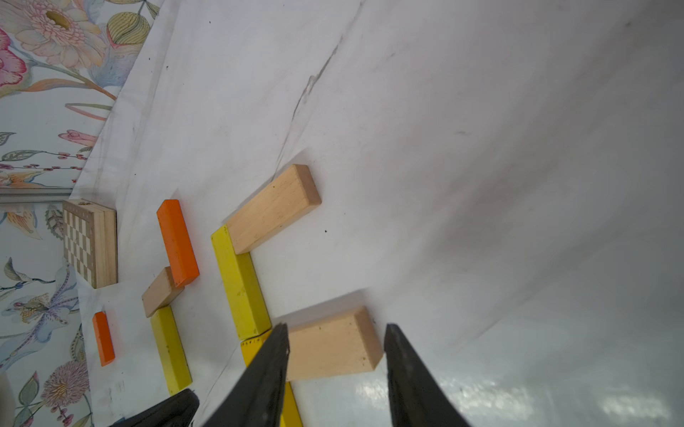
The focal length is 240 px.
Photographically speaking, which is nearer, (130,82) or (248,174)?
(248,174)

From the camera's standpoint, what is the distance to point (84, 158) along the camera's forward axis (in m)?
0.58

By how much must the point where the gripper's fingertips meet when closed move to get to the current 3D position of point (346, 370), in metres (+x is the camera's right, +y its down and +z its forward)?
(0.007, 0.039, 0.044)

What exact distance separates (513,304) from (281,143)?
0.16 m

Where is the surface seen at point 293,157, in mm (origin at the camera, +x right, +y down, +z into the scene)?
(-29, -33, 173)

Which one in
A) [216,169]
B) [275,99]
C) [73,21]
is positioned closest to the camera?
[275,99]

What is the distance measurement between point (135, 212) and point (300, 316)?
32.8cm

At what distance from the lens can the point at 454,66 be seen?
0.11m

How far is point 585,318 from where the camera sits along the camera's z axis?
93 mm

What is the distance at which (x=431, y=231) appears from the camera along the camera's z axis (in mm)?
122

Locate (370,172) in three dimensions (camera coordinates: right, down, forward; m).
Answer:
(0.021, -0.018, 0.140)

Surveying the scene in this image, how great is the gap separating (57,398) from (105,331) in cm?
32.3

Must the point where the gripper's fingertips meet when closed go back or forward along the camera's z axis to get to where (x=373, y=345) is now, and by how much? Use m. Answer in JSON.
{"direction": "forward", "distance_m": 0.041}

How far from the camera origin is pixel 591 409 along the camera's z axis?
93mm

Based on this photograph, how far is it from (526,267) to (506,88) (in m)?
0.07

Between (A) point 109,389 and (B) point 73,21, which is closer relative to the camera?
(B) point 73,21

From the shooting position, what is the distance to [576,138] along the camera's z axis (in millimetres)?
92

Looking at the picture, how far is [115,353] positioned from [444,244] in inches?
23.33

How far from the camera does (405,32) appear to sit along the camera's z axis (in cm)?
12.6

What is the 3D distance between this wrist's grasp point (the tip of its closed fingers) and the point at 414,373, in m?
0.03

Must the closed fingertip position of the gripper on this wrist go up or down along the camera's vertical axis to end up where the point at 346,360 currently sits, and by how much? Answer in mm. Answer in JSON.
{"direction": "down", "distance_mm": 34}

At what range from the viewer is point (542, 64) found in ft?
0.32

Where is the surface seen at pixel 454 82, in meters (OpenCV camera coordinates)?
(0.058, -0.055, 0.114)

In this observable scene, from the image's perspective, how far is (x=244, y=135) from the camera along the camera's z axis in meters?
0.20

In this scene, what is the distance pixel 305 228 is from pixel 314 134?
0.06 m

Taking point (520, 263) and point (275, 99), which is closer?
point (520, 263)

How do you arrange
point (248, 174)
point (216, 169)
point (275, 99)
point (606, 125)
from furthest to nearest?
point (216, 169)
point (248, 174)
point (275, 99)
point (606, 125)
